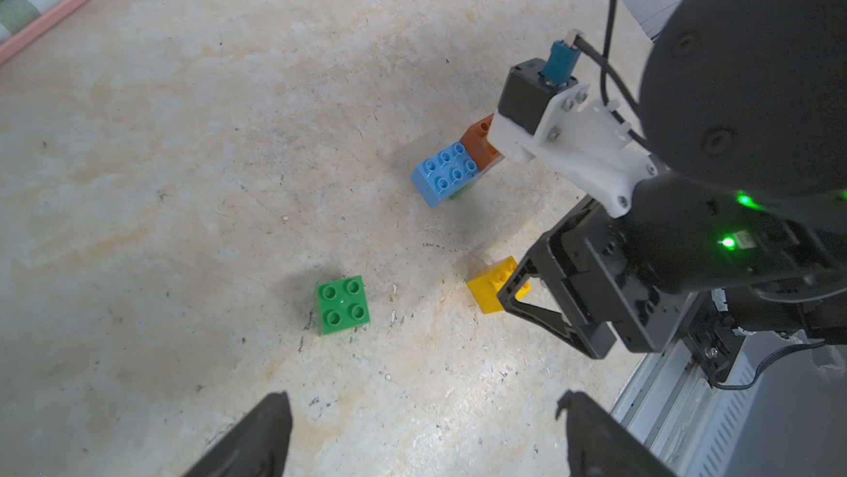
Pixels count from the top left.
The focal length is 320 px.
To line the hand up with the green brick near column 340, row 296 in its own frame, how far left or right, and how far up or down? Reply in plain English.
In the gripper's own frame, pointing the fingers straight at the green brick near column 340, row 296 calls for a shift of 5.2 centimetres left and 5.5 centimetres down.
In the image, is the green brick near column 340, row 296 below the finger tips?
No.
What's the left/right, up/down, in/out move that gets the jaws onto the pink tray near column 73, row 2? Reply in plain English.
Relative to the gripper's fingertips, the pink tray near column 73, row 2 is positioned 25.7 centimetres left, 11.3 centimetres up and 22.2 centimetres forward.
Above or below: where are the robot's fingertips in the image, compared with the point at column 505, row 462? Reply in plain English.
The robot's fingertips appear above the point at column 505, row 462 in the image.
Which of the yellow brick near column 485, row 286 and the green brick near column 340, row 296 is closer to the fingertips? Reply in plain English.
Of the two candidates, the green brick near column 340, row 296 and the yellow brick near column 485, row 286, the one nearest the TCP is the green brick.
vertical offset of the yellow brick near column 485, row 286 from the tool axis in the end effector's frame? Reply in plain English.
The up/down move of the end effector in its own frame that lines it up with the yellow brick near column 485, row 286 is 8.5 centimetres down.
